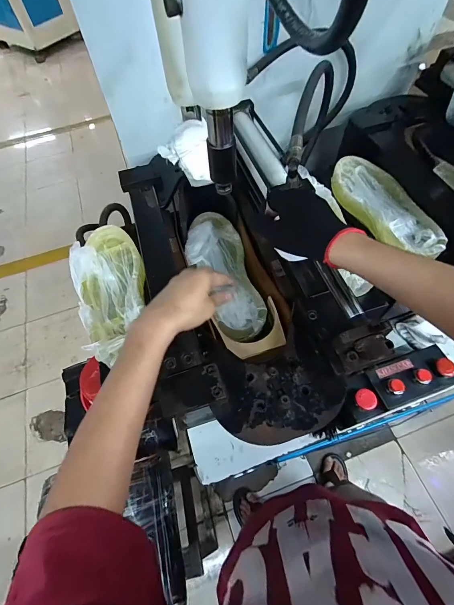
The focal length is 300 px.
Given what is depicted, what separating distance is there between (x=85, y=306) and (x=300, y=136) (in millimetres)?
449

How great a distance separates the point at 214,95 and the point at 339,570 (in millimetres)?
460

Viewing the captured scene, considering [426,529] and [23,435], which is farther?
[23,435]

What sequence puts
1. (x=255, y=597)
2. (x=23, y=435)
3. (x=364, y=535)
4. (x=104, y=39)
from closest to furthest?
(x=255, y=597) → (x=364, y=535) → (x=104, y=39) → (x=23, y=435)

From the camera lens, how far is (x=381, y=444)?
1.373 metres

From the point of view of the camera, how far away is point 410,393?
611mm

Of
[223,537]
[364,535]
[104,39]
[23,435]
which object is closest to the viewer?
[364,535]

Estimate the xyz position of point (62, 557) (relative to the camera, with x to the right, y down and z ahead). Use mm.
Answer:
(-125, 192, 238)

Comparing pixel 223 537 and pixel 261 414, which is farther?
pixel 223 537

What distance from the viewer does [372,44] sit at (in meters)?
0.716

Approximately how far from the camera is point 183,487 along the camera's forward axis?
3.330ft

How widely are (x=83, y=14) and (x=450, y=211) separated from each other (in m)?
0.744

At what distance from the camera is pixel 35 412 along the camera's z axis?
1491mm

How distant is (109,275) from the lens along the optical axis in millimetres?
580

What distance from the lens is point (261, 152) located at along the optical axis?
0.541 meters

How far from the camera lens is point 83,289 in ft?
1.781

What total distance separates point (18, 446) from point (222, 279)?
160.7 cm

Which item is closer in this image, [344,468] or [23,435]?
[344,468]

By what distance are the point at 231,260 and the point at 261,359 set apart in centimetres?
24.5

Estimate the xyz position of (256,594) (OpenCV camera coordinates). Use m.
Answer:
(0.028, 0.280, 0.309)

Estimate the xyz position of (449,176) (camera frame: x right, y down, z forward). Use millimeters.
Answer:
(531, -304, 723)

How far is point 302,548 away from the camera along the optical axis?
0.354 meters

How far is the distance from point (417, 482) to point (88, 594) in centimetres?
148.6
